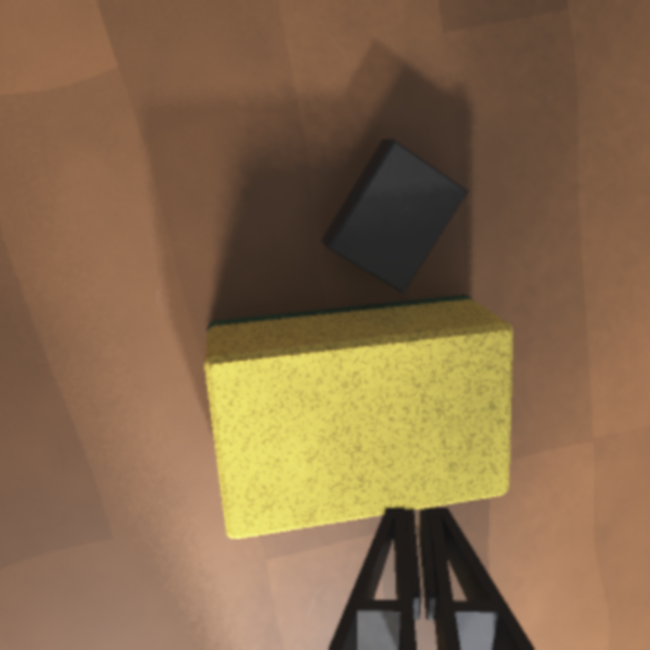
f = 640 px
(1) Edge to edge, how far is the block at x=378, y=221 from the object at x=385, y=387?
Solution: approx. 0.7 cm
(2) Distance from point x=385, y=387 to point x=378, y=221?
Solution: approx. 5.4 cm
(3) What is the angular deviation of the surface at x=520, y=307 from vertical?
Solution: approx. 90 degrees
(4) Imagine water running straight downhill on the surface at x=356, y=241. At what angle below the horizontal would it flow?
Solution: approx. 0 degrees
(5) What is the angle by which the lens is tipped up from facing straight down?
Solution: approx. 19 degrees
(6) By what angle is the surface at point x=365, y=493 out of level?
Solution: approx. 0 degrees
